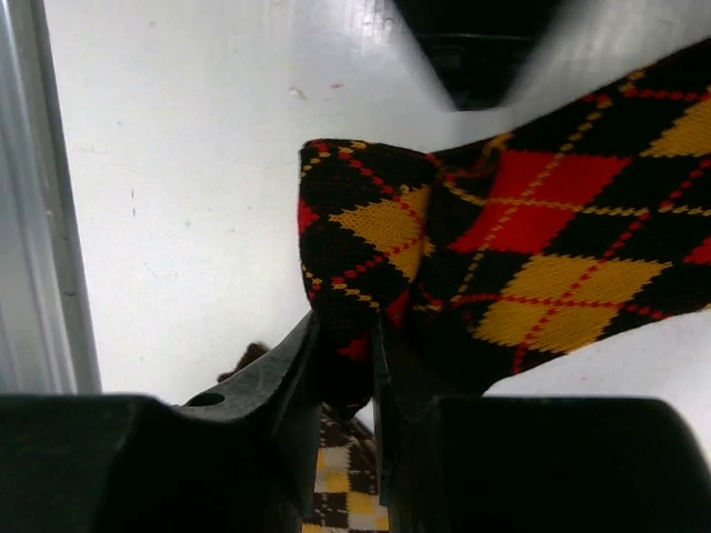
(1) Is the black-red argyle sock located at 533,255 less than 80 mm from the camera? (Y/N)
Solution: N
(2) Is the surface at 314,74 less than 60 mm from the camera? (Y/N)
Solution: N
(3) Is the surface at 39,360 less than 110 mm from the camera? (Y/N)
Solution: N
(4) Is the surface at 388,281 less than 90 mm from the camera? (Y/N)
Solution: N
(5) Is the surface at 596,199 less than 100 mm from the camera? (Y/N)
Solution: N
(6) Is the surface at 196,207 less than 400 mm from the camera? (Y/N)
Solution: Y
